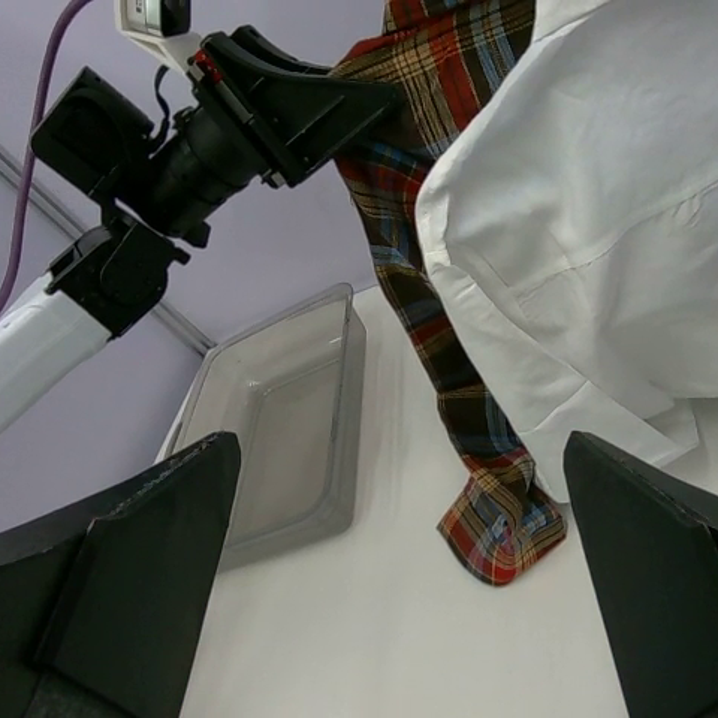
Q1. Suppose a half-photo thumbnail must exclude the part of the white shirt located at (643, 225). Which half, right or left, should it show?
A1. left

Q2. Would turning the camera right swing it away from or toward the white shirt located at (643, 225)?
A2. toward

